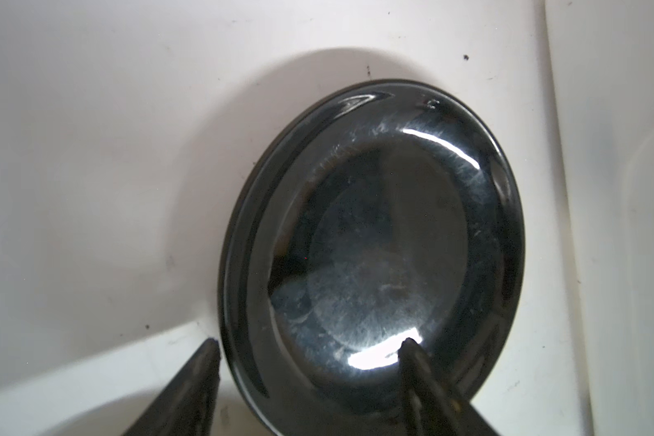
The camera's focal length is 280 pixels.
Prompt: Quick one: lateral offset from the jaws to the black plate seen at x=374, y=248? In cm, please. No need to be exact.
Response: Right 3 cm

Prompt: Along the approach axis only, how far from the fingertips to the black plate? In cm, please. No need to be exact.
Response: 4 cm

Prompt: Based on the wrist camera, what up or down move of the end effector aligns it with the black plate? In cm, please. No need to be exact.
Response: Up 1 cm

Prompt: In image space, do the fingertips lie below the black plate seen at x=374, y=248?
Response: Yes

